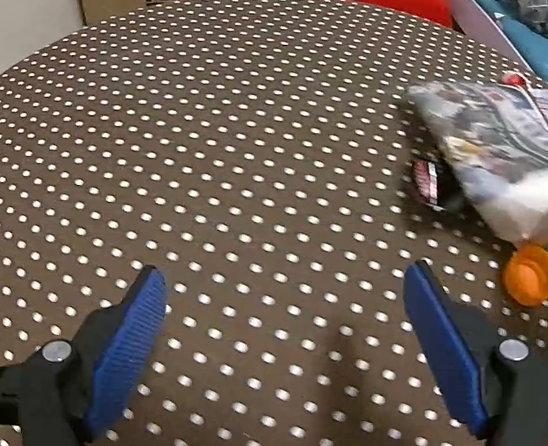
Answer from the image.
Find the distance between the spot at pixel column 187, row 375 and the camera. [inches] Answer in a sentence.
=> In this image, the depth of the spot at pixel column 187, row 375 is roughly 5.9 in.
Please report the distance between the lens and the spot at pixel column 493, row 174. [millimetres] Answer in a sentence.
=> The distance from the camera to the spot at pixel column 493, row 174 is 169 mm.
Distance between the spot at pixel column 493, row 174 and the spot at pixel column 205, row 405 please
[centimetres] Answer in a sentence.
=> The estimated distance from the spot at pixel column 205, row 405 to the spot at pixel column 493, row 174 is 16.2 cm.
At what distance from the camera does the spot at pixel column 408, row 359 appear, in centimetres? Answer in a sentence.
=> From where the picture was taken, the spot at pixel column 408, row 359 is about 15.6 cm away.
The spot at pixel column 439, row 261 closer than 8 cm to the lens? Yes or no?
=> no
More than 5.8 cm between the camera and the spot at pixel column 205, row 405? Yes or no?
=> yes
